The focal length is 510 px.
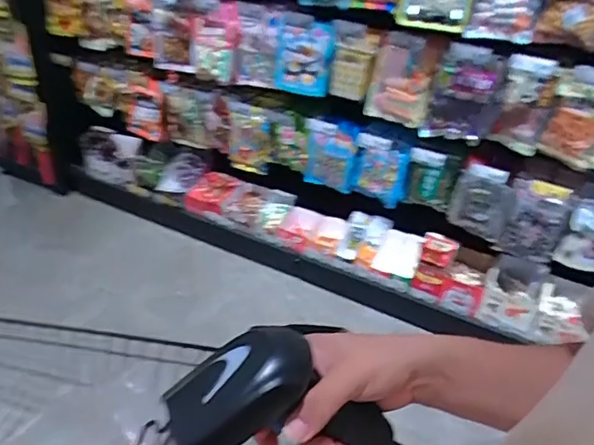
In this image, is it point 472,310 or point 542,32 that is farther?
point 472,310

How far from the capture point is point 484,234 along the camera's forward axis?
1.689m

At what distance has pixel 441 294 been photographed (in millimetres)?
1812

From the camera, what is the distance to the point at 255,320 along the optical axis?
6.791 ft

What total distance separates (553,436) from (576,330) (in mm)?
1550

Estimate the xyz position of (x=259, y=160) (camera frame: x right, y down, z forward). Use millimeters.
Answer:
(-155, -254, 2080)

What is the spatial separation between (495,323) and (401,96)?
837 mm

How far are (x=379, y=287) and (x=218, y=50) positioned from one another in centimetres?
103.1

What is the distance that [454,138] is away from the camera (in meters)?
1.583

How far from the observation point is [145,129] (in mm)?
2146

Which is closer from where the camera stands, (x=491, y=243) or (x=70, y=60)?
(x=491, y=243)

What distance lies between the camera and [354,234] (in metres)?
2.007

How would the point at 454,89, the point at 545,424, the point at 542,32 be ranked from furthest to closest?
the point at 454,89 → the point at 542,32 → the point at 545,424

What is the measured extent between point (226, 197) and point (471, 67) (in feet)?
3.651

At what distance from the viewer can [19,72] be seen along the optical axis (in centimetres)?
208.4

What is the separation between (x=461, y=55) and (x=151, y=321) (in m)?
1.477

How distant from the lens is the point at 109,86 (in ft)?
6.962

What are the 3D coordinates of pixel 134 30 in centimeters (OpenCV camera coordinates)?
(-60.2, -71.4, 189.1)

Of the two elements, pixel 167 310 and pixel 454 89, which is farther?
pixel 167 310

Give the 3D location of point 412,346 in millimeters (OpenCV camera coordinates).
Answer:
(83, 90, 366)

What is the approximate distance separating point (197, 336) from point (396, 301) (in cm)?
80.6

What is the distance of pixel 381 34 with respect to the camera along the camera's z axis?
5.119ft

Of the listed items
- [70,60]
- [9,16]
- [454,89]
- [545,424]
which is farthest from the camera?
[70,60]
